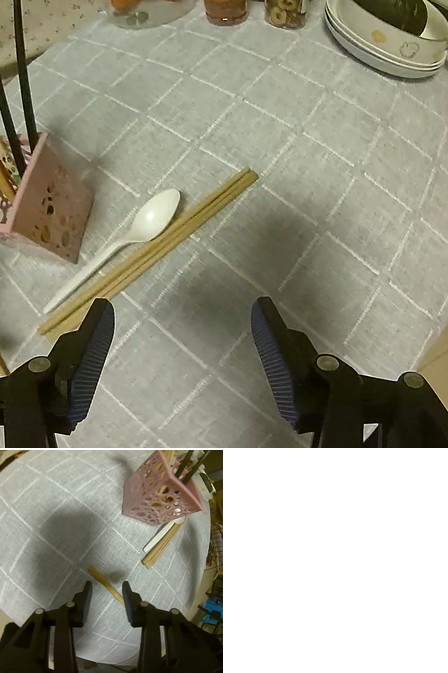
Q: Is it the case that the pink perforated holder at x=22, y=199 lies farther from the camera than the dark squash at x=388, y=19?
A: no
Q: depth of the white plastic spoon at x=127, y=236
A: 252 millimetres
Q: Let me know the depth of the point at x=124, y=443.
A: 195 millimetres
Q: If I'm looking through this camera, how far away is the point at x=427, y=71?
A: 278 millimetres
Q: Next, the distance between the point at x=427, y=71 and the point at x=196, y=155.
A: 300 millimetres
Q: I want to know how far the point at x=74, y=78 is from the camera.
A: 334 millimetres
Q: Guess how far the point at x=199, y=262 is from the lens.
A: 247 millimetres
